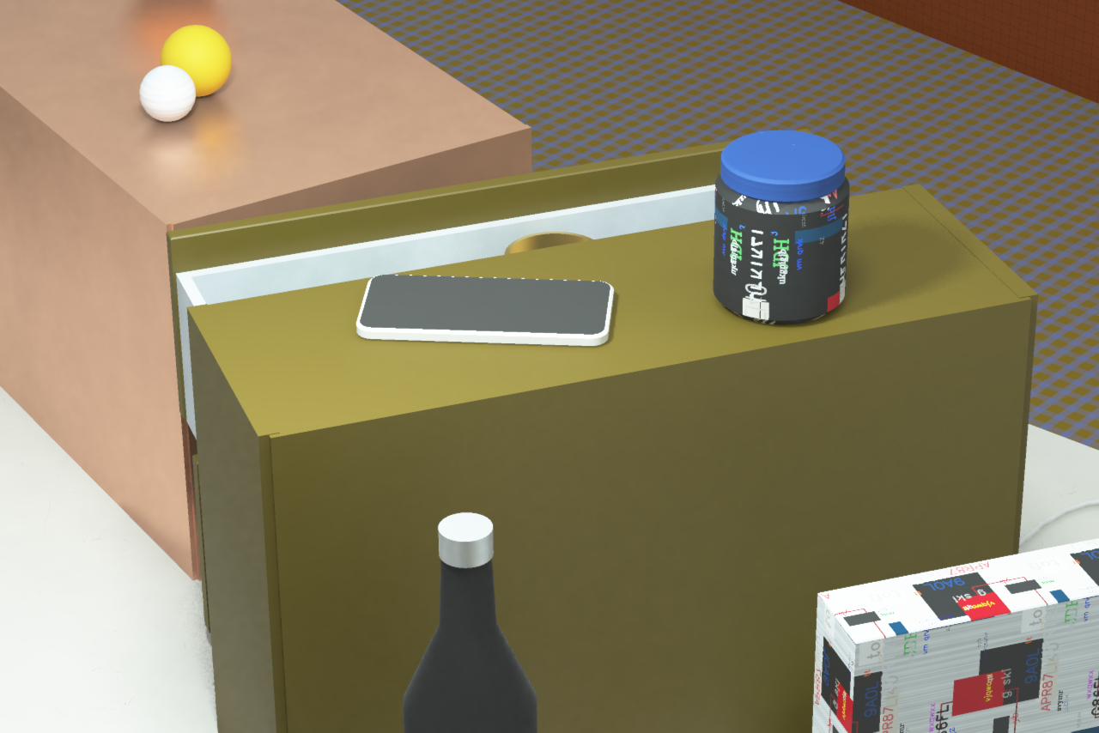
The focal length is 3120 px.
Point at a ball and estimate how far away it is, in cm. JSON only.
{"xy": [199, 57], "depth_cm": 223.3}
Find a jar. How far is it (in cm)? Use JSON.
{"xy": [780, 227], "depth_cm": 184.1}
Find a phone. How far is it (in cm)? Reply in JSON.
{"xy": [486, 311], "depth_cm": 188.0}
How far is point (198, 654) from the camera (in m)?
2.14
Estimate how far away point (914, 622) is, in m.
1.70
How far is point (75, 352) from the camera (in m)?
2.30
